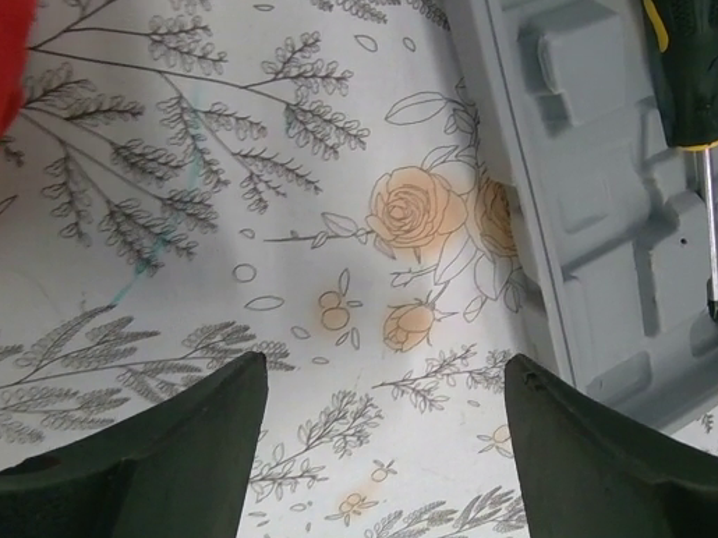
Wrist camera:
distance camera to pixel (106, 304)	152 millimetres
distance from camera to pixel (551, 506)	103 millimetres
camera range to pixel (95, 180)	144 millimetres
